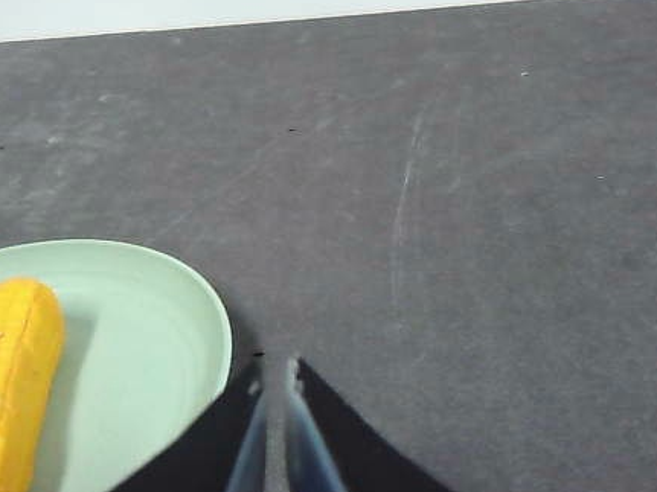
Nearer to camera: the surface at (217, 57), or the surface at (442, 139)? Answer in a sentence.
The surface at (442, 139) is closer to the camera.

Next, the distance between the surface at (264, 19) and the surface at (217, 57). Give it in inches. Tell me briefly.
Around 4.5 in, point to point.

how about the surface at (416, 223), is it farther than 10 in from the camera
Yes.

